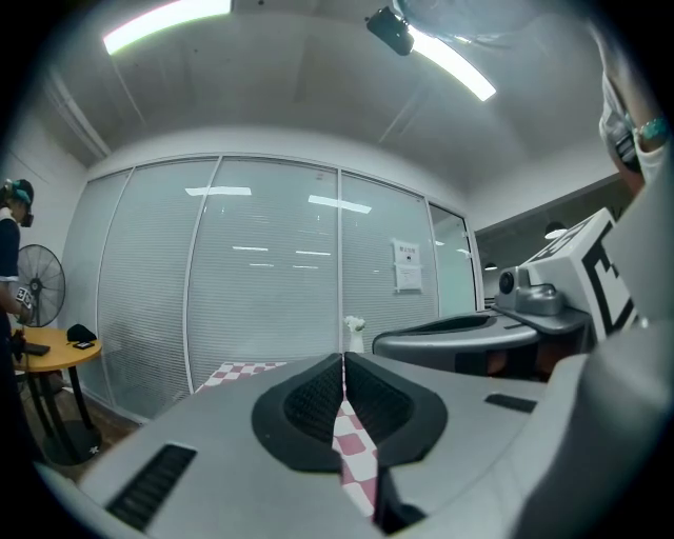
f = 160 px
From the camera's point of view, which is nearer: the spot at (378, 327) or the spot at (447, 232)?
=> spot at (378, 327)
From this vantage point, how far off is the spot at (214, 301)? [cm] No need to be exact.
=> 89
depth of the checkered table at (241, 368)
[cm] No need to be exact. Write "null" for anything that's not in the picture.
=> 77
